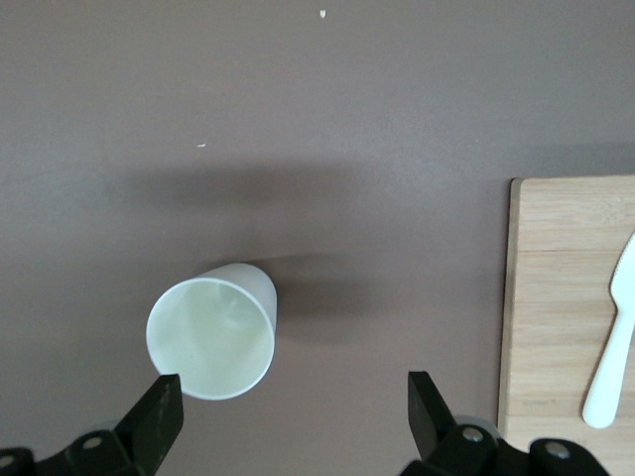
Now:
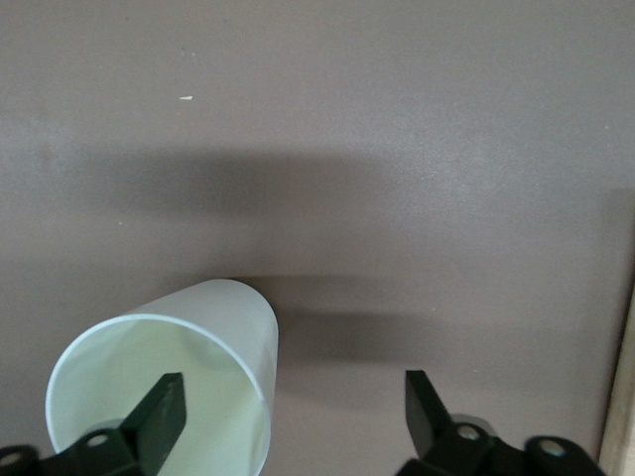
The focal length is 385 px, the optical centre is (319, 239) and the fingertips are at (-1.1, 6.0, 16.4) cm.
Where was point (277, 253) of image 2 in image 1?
[273, 242]
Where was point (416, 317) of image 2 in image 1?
[373, 279]
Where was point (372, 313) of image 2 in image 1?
[342, 279]
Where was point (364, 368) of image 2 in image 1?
[339, 317]
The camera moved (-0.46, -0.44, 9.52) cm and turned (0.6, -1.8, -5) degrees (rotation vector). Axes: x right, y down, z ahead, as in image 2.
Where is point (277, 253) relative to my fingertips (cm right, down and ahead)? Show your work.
Same point in image 1: (273, 242)
Lens distortion: small
Corrected for the turn = (273, 242) rotated by (-0.6, 1.8, 5) degrees = (285, 243)
Shift in y = 243 - 253 = -10 px
Pixels from centre = 243 - 239 = 4 px
Depth = (focal length · move down - pixels from centre · move ahead) / shift = (385 · (-0.44) - 4 · 9.52) / (-10) = (-169.4 - 38.08) / (-10) = -207.48 / (-10) = 20.7 cm
Right of the camera = (x - centre x) · depth / focal length = (277 - 319) · 20.7 / 385 = -2.3 cm
Down from the camera = (y - centre y) · depth / focal length = (253 - 239) · 20.7 / 385 = 0.8 cm
From the fingertips = (right, down, depth) - fingertips = (-2.3, 0.8, 20.7) - (-1.1, 6.0, 16.4) = (-1.2, -5.2, 4.3) cm
Between the fingers? no
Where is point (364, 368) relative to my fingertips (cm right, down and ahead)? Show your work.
Same point in image 1: (339, 317)
Lens distortion: small
Corrected for the turn = (339, 317) rotated by (-0.6, 1.8, 5) degrees = (344, 323)
Shift in y = 323 - 368 = -45 px
Pixels from centre = 323 - 239 = 84 px
Depth = (focal length · move down - pixels from centre · move ahead) / shift = (385 · (-0.44) - 84 · 9.52) / (-45) = (-169.4 - 799.68) / (-45) = -969.08 / (-45) = 21.5 cm
Right of the camera = (x - centre x) · depth / focal length = (364 - 319) · 21.5 / 385 = 2.5 cm
Down from the camera = (y - centre y) · depth / focal length = (368 - 239) · 21.5 / 385 = 7.2 cm
From the fingertips = (right, down, depth) - fingertips = (2.5, 7.2, 21.5) - (-1.1, 6.0, 16.4) = (3.6, 1.2, 5.1) cm
Between the fingers? no
